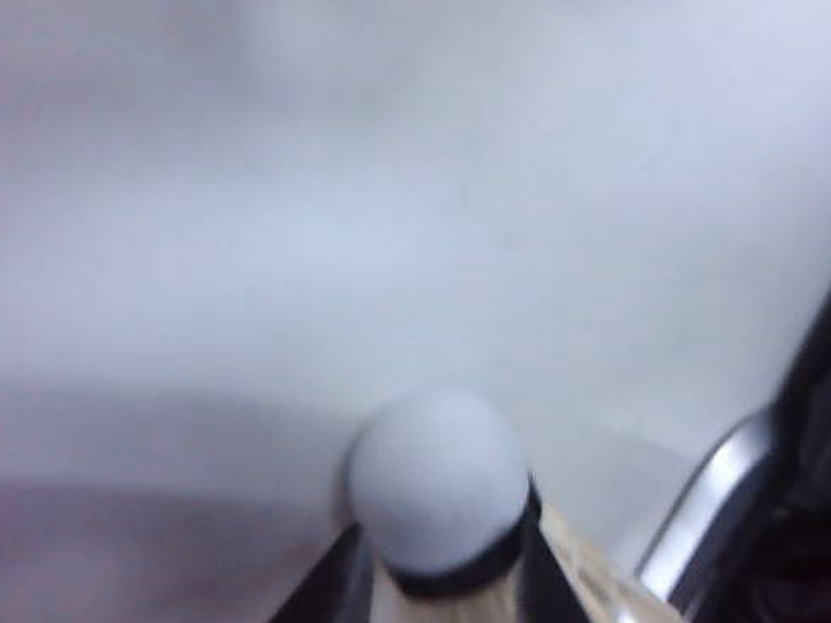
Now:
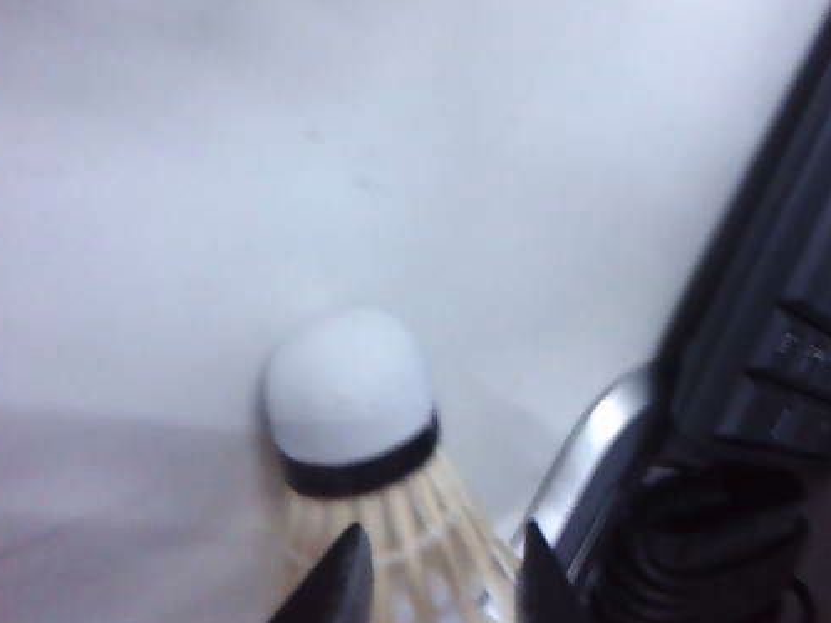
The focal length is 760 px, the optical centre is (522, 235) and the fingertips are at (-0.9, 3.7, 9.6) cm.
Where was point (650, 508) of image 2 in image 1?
[769, 555]
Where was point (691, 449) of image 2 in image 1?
[818, 498]
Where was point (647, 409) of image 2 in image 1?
[771, 452]
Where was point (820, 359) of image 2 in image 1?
out of view
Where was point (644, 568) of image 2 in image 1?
[762, 617]
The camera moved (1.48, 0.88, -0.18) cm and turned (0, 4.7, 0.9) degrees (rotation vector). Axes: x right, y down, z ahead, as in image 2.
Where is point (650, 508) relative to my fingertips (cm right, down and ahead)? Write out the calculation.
Same point in image 1: (769, 555)
Lens distortion: small
Without the rotation = (769, 555) rotated by (0, -4.7, -0.9) degrees = (707, 544)
Parallax in x = 707 − 650 = 57 px
Pixels from centre = 707 − 522 = 185 px
Depth = (focal length × move right − pixels from centre × move ahead) / parallax = (760 × 1.48 − 185 × (-0.18)) / 57 = (1124.8 − (-33.3)) / 57 = 1158.1 / 57 = 20.3 cm
Right of the camera = (x − centre x) × depth / focal length = (650 − 522) × 20.3 / 760 = 3.4 cm
Down from the camera = (y − centre y) × depth / focal length = (508 − 235) × 20.3 / 760 = 7.3 cm
From the fingertips = (right, down, depth) − fingertips = (3.4, 7.3, 20.3) − (-0.9, 3.7, 9.6) = (4.3, 3.6, 10.7) cm
Is that point where the fingertips would close? no
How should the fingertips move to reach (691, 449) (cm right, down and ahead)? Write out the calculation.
Same point in image 1: (818, 498)
Lens distortion: small
Without the rotation = (818, 498) rotated by (0, -4.7, -0.9) degrees = (752, 487)
Parallax in x = 752 − 691 = 61 px
Pixels from centre = 752 − 522 = 230 px
Depth = (focal length × move right − pixels from centre × move ahead) / parallax = (760 × 1.48 − 230 × (-0.18)) / 61 = (1124.8 − (-41.4)) / 61 = 1166.2 / 61 = 19.1 cm
Right of the camera = (x − centre x) × depth / focal length = (691 − 522) × 19.1 / 760 = 4.2 cm
Down from the camera = (y − centre y) × depth / focal length = (449 − 235) × 19.1 / 760 = 5.4 cm
From the fingertips = (right, down, depth) − fingertips = (4.2, 5.4, 19.1) − (-0.9, 3.7, 9.6) = (5.1, 1.7, 9.5) cm
Is that point where the fingertips would close? no
